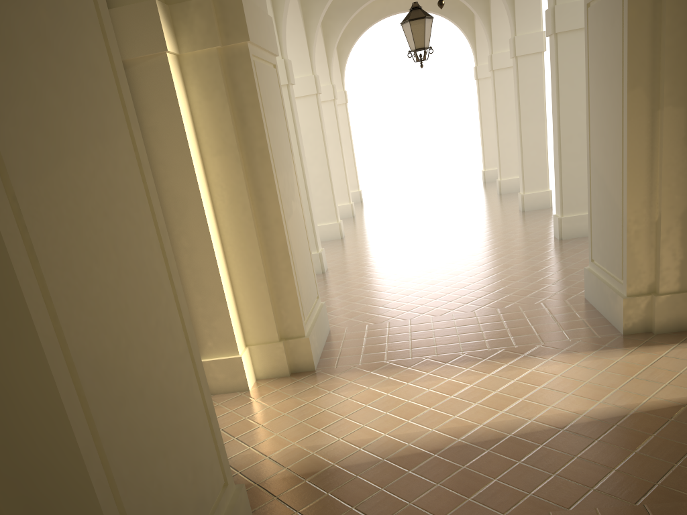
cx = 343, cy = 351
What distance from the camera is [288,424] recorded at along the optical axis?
19.1 feet

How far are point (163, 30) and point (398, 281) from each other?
5781 millimetres

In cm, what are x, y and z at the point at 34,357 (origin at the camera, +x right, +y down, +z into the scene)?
(-118, 3, 224)

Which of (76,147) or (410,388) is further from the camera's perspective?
(410,388)

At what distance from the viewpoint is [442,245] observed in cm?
1257

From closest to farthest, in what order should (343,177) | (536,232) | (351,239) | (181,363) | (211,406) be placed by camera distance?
(181,363)
(211,406)
(536,232)
(351,239)
(343,177)

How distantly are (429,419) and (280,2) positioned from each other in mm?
8567

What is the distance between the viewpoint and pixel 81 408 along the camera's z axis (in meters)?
2.42

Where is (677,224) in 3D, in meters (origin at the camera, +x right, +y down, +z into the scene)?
(3.41, -1.29, 6.00)

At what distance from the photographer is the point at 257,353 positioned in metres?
6.93

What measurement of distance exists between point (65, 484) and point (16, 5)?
6.30 ft

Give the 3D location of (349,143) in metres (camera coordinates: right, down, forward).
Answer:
(0.21, -7.74, 21.92)

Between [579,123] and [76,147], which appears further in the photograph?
[579,123]

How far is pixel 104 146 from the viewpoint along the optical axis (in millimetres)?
2849

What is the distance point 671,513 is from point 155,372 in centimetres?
328

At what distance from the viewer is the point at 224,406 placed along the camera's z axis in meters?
6.47

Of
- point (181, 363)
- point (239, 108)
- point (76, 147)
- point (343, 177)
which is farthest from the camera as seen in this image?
point (343, 177)

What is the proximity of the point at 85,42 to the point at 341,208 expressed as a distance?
16562mm

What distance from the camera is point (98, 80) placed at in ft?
9.40

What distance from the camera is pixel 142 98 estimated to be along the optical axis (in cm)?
577

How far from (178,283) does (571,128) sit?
943 cm

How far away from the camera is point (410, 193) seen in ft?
74.3

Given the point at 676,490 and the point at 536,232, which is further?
the point at 536,232
